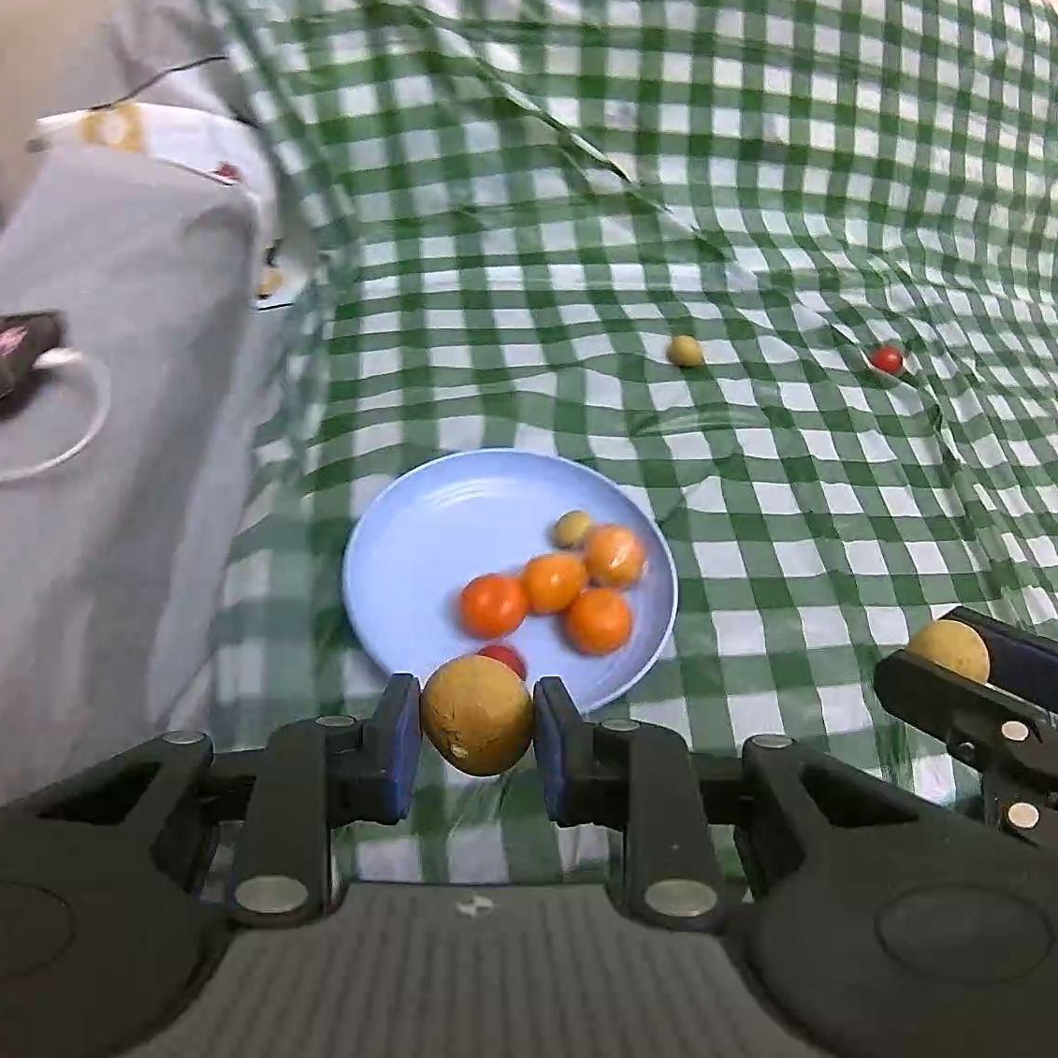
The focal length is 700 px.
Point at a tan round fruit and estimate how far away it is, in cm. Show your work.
Position in the image: (476, 702)
Edges: (439, 753), (517, 675)
Apparent size = sqrt((517 - 439)^2 + (753 - 675)^2) = 110 px
True size: about 2.2 cm
Distance from the camera = focal length * true size / apparent size = 700 * 2.2 / 110 = 14.0 cm
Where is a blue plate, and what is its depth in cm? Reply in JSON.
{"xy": [460, 517], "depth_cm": 45.4}
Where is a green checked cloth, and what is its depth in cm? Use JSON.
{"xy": [558, 137], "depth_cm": 61.8}
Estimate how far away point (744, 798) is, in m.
0.09
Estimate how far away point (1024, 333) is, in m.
0.65
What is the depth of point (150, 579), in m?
0.37
